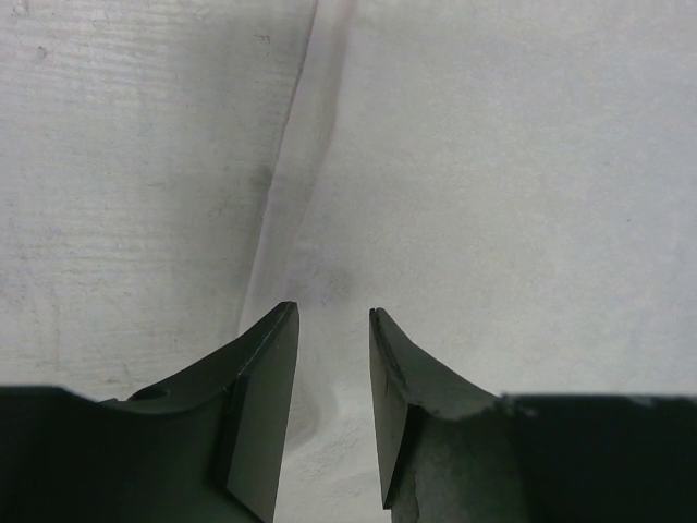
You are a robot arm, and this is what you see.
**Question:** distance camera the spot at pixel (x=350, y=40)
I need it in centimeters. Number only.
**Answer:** 15.1

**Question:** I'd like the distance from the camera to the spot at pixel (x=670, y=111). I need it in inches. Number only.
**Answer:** 7.7

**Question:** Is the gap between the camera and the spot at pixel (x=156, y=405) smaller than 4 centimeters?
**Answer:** no

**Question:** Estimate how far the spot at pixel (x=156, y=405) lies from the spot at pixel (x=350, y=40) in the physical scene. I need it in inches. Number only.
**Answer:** 5.4

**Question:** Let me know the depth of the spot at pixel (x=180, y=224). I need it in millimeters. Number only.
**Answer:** 161

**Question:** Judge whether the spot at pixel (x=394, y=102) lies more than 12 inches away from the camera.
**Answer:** no

